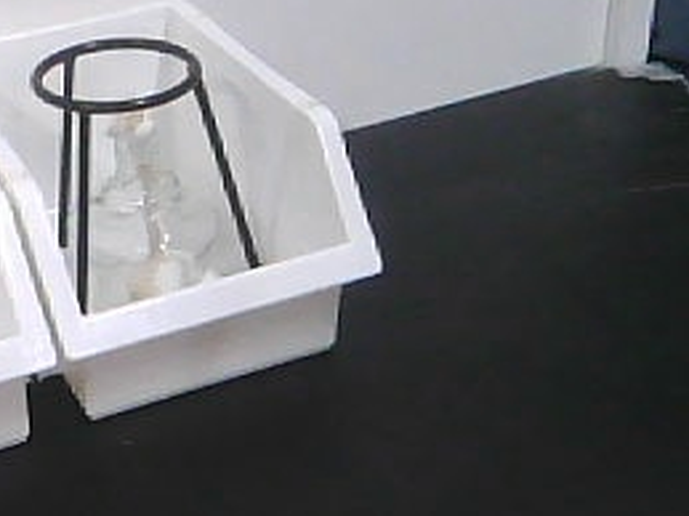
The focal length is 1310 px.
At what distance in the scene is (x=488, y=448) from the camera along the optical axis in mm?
586

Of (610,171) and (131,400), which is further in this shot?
(610,171)

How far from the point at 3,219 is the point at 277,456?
15.9 cm

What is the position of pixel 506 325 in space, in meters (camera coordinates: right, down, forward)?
(0.080, 0.034, 0.671)

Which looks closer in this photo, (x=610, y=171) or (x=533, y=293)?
(x=533, y=293)

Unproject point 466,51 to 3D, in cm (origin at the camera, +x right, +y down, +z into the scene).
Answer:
(7.7, -13.3, 88.4)

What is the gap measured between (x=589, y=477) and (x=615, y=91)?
394 millimetres

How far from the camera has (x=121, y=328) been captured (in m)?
0.558

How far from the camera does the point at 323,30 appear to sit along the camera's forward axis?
82.1 centimetres

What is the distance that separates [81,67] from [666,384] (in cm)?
32.0

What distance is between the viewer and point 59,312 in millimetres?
548

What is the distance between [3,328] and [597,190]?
380mm

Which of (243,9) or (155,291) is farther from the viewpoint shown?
(243,9)

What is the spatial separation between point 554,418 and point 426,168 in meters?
0.248

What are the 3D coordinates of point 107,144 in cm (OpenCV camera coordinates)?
(-11.3, -5.5, 62.7)

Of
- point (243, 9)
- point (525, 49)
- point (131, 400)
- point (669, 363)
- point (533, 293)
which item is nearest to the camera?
point (131, 400)

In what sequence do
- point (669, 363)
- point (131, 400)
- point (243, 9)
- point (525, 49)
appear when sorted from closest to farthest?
1. point (131, 400)
2. point (669, 363)
3. point (243, 9)
4. point (525, 49)

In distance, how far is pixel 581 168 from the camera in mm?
813

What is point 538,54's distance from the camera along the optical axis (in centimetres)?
91.5

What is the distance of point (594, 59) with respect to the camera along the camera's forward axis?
0.940 m

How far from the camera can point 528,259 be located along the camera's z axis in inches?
28.54

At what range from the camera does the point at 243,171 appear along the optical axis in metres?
0.674

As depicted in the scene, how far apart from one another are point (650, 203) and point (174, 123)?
28.6cm
